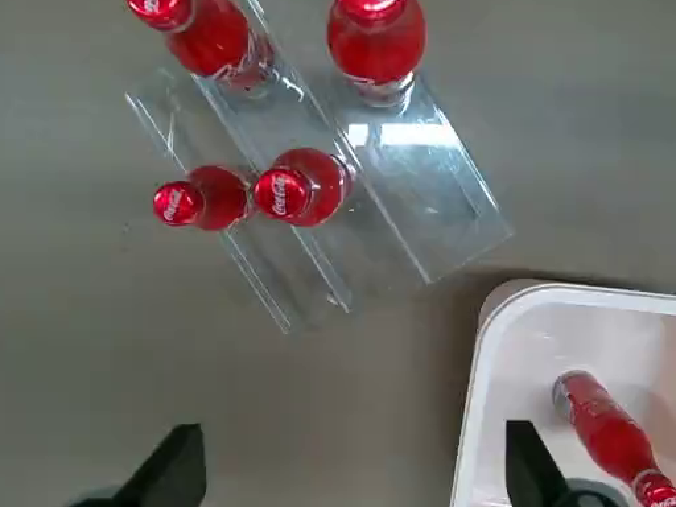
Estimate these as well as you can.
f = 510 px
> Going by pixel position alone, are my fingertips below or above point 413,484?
The fingertips appear above point 413,484 in the camera image.
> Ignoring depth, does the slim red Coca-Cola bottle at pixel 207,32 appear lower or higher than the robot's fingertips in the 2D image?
The slim red Coca-Cola bottle at pixel 207,32 is higher in the 2D image.
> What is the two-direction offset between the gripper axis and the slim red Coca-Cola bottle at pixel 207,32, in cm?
9.5 cm left and 16.1 cm up, then it's aligned.
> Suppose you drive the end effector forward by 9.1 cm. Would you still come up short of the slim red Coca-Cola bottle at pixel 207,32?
Yes.
